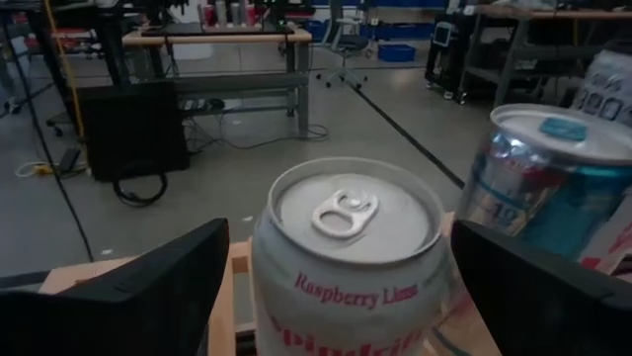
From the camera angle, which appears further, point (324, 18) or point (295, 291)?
point (324, 18)

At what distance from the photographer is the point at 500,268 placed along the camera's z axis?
8.4cm

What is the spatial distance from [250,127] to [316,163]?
2812 mm

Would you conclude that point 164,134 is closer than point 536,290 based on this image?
No

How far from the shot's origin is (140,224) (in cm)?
172.3

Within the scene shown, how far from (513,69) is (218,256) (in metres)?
3.726

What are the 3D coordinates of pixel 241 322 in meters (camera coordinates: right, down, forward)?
(-0.048, 0.090, 0.201)

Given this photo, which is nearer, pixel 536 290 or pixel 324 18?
pixel 536 290

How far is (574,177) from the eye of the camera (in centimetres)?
10.6

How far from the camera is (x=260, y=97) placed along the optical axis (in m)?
2.673

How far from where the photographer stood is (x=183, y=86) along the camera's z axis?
2167 mm

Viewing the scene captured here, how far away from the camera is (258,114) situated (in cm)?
308.7

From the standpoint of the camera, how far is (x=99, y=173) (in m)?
1.961

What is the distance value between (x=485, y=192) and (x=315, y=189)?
73 millimetres

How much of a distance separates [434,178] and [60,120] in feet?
9.828

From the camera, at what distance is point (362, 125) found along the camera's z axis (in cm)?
298.6

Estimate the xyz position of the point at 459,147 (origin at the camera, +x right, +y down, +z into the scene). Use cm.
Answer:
(119.3, -27.8, 268.1)
